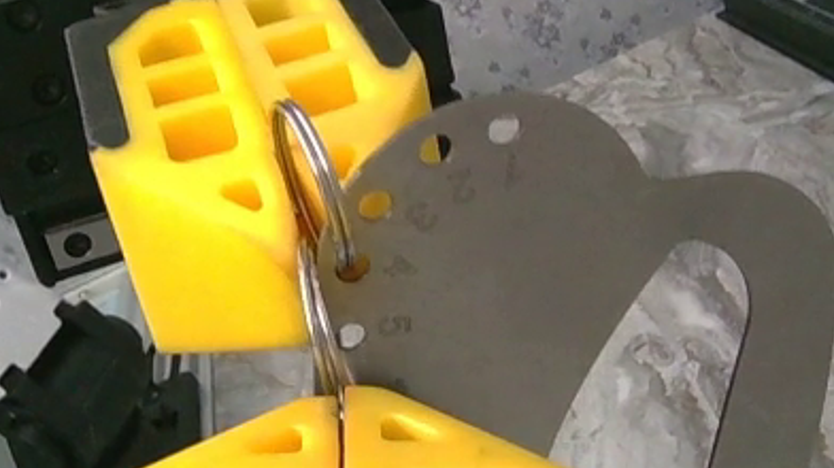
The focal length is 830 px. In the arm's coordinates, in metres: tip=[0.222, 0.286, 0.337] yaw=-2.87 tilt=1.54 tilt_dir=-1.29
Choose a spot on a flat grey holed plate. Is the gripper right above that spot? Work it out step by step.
Flat grey holed plate: pixel (607, 249)
Going straight down, the gripper lands: below the picture
Error right in the picture ≈ 0.036 m
Error up in the picture ≈ 0.019 m
Picture right, in the arm's axes = (cos(yaw), sin(yaw)) = (cos(-2.87), sin(-2.87)) = (-0.963, -0.268)
Picture up, in the arm's axes = (-sin(yaw), cos(yaw)) = (0.268, -0.963)
Move = error right × picture right + error up × picture up = 0.036 × (-0.963, -0.268) + 0.019 × (0.268, -0.963) = (-0.030, -0.028) m
New position = tip + move = (0.222, 0.286) + (-0.030, -0.028) = (0.192, 0.258) m
Length of the move = √((-0.030)² + (-0.028)²) = 0.041 m
Lined up (within 0.02 m)? 0.041 ≥ 0.02, so no
